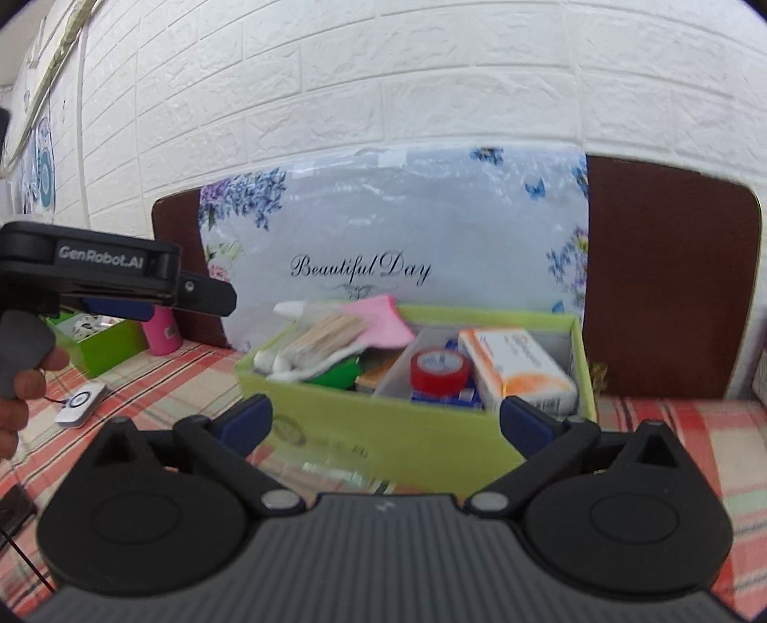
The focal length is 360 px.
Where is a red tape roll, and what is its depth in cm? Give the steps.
Location: (440, 373)
Endpoints: (410, 364), (468, 379)
Size in the image = sqrt((468 - 410)^2 + (379 - 364)^2) = 60 px
Real size ≈ 4.6 cm
Distance from the camera = focal length * real size / size in the image = 360 * 4.6 / 60 = 27.6 cm
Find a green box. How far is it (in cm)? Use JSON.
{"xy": [424, 446], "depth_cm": 23.0}
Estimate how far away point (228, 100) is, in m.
0.40
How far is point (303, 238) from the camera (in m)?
0.40
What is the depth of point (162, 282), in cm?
11.2
